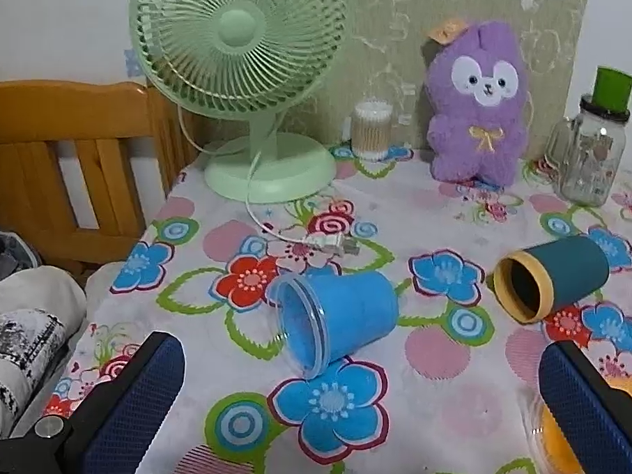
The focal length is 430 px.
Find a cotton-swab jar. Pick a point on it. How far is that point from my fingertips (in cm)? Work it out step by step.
Where the fingertips would meet: pixel (356, 323), depth ≈ 13.1 cm
Cotton-swab jar: pixel (373, 128), depth ≈ 58.6 cm
Forward = object depth - fingertip depth = 58.6 - 13.1 = 45.5 cm
Right of the fingertips ≈ 2.2 cm
Down from the fingertips ≈ -15.0 cm
Straight-line distance = √(forward² + right² + down²) = √(45.5² + 2.2² + (-15.0)²) = 48.0 cm
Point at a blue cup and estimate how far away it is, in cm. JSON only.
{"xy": [338, 320], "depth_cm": 28.5}
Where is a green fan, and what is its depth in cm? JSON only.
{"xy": [244, 55], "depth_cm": 36.7}
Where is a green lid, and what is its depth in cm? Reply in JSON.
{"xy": [614, 90], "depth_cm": 45.6}
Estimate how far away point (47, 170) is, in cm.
62.5
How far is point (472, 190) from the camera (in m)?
0.55
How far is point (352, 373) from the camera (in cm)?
30.8
